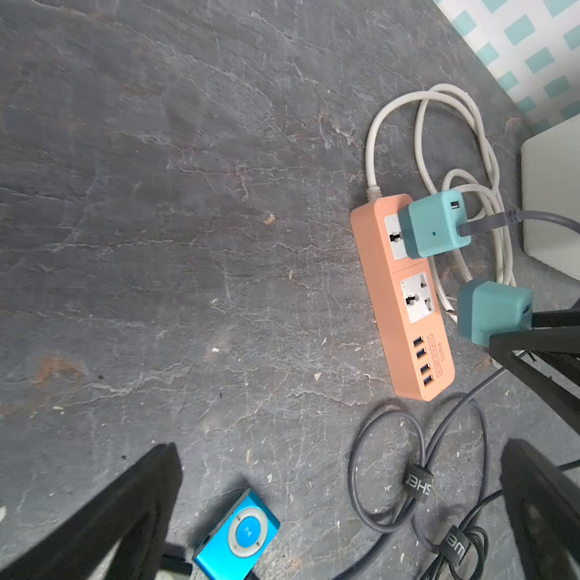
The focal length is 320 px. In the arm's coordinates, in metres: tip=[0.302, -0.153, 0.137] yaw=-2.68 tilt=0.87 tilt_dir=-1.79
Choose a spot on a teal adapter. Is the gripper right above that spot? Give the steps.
Teal adapter: pixel (494, 307)
Where the gripper would land: (211, 402)
Error right in the image ≈ 0.165 m
Error up in the image ≈ 0.055 m
Image right, in the arm's axes = (cos(yaw), sin(yaw)) = (cos(-2.68), sin(-2.68)) = (-0.895, -0.445)
Image up, in the arm's axes = (-sin(yaw), cos(yaw)) = (0.445, -0.895)
Move = error right × image right + error up × image up = 0.165 × (-0.895, -0.445) + 0.055 × (0.445, -0.895) = (-0.123, -0.123) m
New position = tip + move = (0.302, -0.153) + (-0.123, -0.123) = (0.179, -0.276) m
Distance to move = √((-0.123)² + (-0.123)²) = 0.174 m
Lined up (within 0.02 m)? 0.174 ≥ 0.02, so no
